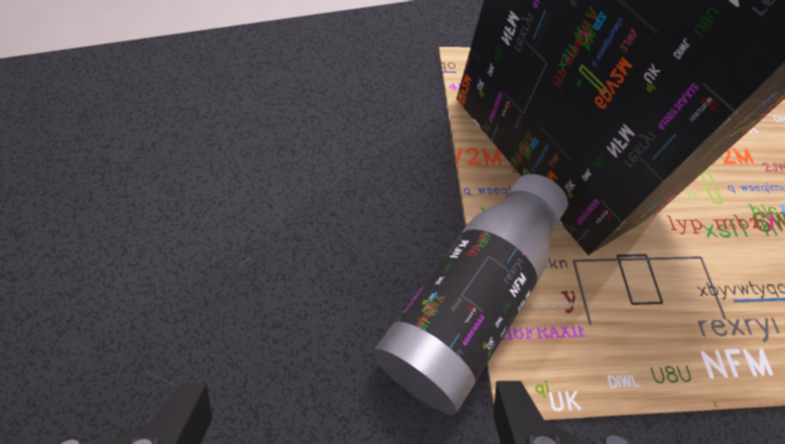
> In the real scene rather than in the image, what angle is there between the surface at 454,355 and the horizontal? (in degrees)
21 deg
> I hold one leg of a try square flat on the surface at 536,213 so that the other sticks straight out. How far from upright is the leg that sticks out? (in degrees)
23 deg
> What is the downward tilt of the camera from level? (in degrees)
61 deg
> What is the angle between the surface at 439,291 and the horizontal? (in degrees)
35 deg
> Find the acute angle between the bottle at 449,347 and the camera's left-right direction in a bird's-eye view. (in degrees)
54 deg
